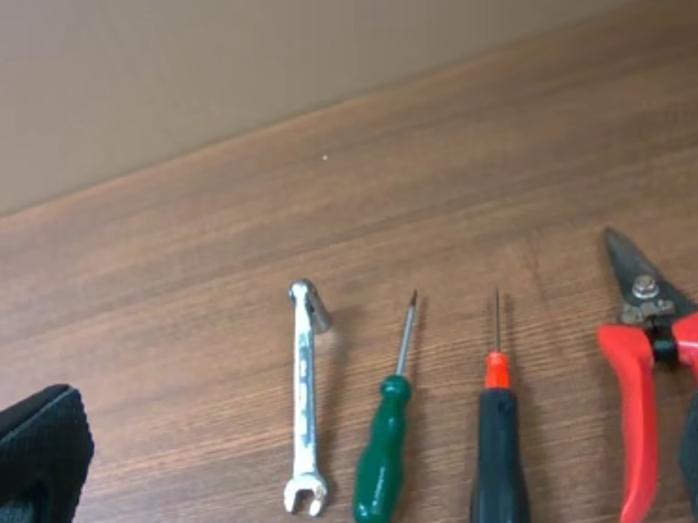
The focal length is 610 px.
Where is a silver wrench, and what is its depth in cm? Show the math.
Pixel: (303, 396)
Edges: (306, 281), (306, 493)
Span in pixels = 493 - 281 = 212 px
True span ≈ 11.4 cm
Depth = focal length · true span / span in pixels = 610 · 11.4 / 212 = 32.8 cm
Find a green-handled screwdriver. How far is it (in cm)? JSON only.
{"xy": [390, 424], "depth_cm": 28.0}
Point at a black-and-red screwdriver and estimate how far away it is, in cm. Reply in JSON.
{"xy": [493, 443], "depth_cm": 25.4}
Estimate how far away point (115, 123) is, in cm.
62.3
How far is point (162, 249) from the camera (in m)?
0.501
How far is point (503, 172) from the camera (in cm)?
43.9
